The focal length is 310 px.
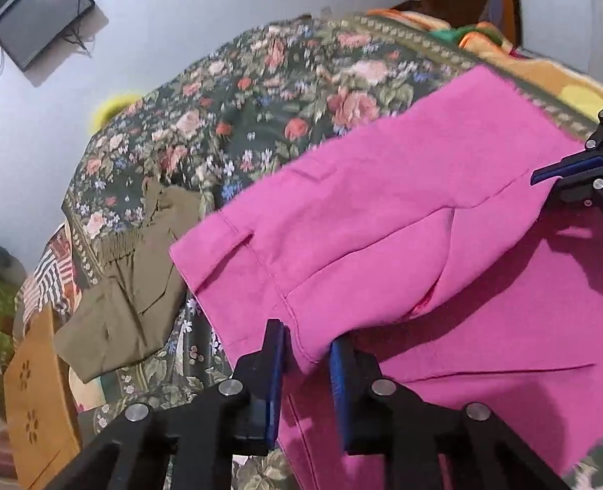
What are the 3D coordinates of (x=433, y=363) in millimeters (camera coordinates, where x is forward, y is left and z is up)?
(125, -61, -54)

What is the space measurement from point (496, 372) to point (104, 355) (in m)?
0.423

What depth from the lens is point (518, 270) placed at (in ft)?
0.443

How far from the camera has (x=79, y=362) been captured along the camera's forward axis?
32.5cm

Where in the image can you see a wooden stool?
[33,395]

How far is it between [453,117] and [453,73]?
0.148 meters

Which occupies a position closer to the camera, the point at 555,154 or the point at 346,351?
the point at 346,351

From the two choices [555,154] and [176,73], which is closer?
[555,154]

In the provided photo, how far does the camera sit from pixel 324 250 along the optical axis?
14.7 centimetres

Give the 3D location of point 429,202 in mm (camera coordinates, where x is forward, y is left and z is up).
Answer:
(161, -71, 24)

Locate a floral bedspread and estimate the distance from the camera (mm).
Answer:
[264, 93], 374 mm

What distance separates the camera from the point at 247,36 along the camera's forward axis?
0.551 meters

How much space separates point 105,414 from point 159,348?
0.371ft

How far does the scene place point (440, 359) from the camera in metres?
0.125

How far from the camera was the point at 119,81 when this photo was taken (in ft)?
3.490

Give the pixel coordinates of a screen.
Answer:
(28, 3)

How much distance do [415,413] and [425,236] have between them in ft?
0.279

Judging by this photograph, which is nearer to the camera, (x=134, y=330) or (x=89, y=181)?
(x=134, y=330)

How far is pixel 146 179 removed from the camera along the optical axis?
49.7 cm

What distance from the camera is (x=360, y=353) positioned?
0.315 ft
